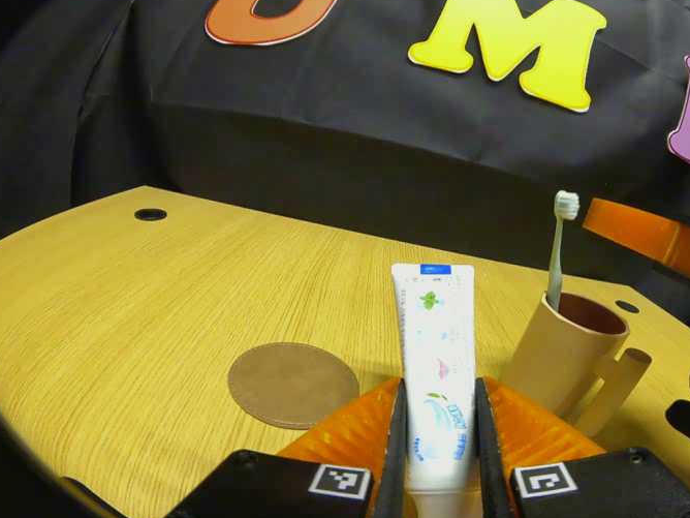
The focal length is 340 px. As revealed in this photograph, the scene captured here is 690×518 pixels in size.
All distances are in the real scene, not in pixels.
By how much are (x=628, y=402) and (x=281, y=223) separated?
53.1 centimetres

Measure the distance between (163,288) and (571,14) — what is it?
826mm

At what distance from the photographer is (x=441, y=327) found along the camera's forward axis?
0.433 feet

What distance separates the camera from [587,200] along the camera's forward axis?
47.9 centimetres

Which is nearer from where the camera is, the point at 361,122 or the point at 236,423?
the point at 236,423

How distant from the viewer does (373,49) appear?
45.2cm

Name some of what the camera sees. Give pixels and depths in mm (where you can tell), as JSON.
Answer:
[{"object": "tan cup", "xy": [557, 355], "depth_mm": 165}, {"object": "white toothpaste tube", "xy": [433, 334], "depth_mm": 132}, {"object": "wooden table", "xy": [97, 304]}, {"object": "toothbrush", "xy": [559, 246]}, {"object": "round brown coaster", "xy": [294, 383], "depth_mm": 215}]

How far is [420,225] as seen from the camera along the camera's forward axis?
1.788 feet

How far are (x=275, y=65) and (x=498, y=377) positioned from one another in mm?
593

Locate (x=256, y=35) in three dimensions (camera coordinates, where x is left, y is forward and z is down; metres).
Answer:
(0.199, 0.451, -0.435)

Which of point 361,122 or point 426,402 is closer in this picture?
point 426,402

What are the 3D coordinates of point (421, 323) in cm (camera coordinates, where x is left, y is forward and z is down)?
(-3.2, 13.5, 3.1)

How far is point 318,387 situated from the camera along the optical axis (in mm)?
215

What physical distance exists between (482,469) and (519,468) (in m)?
0.01

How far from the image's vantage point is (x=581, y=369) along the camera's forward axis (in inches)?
6.11

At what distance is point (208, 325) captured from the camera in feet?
0.84

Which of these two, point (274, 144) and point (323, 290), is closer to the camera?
point (323, 290)

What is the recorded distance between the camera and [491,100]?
45.8 cm
